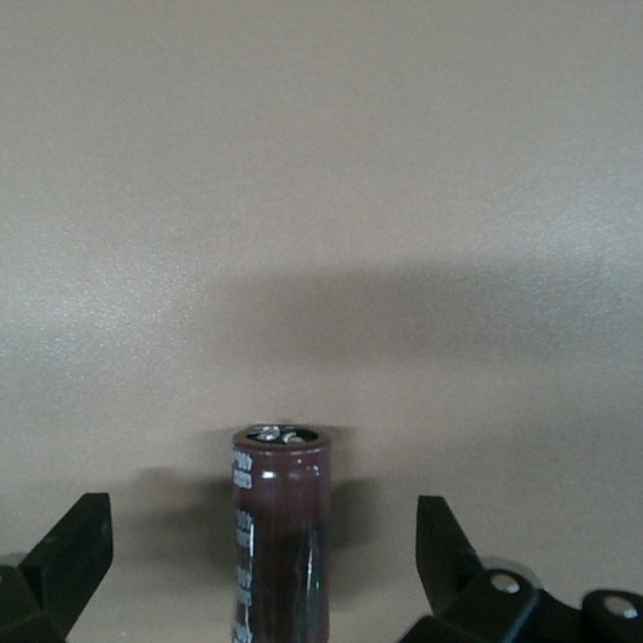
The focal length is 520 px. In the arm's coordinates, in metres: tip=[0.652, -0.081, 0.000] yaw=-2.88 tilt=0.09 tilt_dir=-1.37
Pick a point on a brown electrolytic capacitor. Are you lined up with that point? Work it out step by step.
Brown electrolytic capacitor: at (281, 461)
Spot straight below the gripper: (263, 523)
Gap right in the picture: about 0.007 m
Gap up in the picture: about 0.026 m
Picture right, in the arm's axes = (cos(yaw), sin(yaw)) = (cos(-2.88), sin(-2.88)) = (-0.966, -0.259)
Picture up, in the arm's axes = (-sin(yaw), cos(yaw)) = (0.259, -0.966)
Move = gap right * picture right + gap up * picture up = 0.007 * (-0.966, -0.259) + 0.026 * (0.259, -0.966) = (0.000, -0.027) m
Target = tip + move = (0.652, -0.081) + (0.000, -0.027) = (0.652, -0.108) m
Distance to move = sqrt(0.000^2 + (-0.027)^2) = 0.027 m
Lined up (within 0.02 m)? 0.027 >= 0.02, so no
